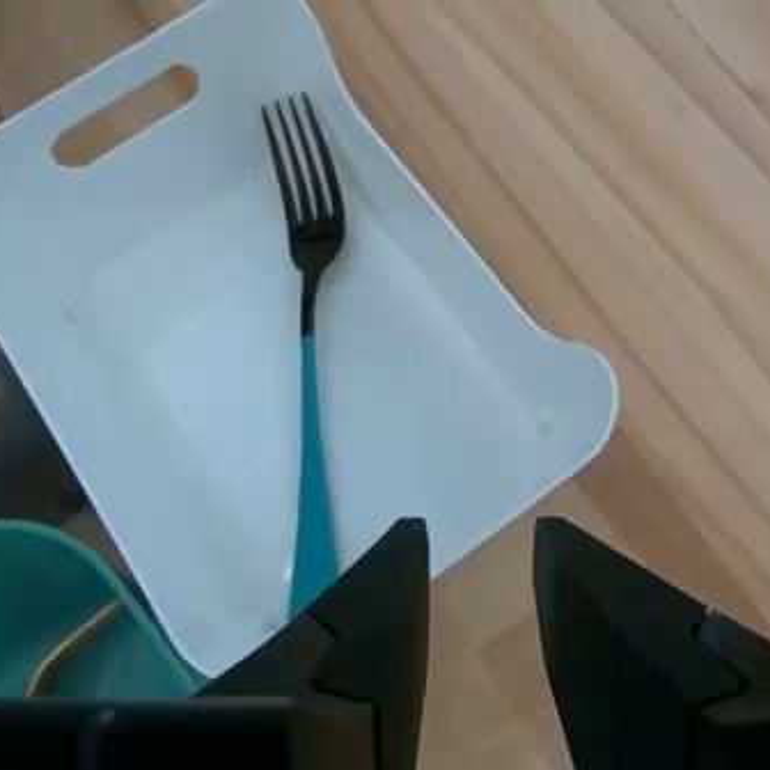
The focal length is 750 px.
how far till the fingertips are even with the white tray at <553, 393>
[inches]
6.0
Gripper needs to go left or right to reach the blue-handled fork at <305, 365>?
left
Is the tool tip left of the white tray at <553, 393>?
Yes.
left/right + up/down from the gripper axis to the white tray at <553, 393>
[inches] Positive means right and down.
1.4, 1.1
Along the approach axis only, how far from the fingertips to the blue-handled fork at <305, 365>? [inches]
7.2
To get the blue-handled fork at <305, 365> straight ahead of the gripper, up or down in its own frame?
down
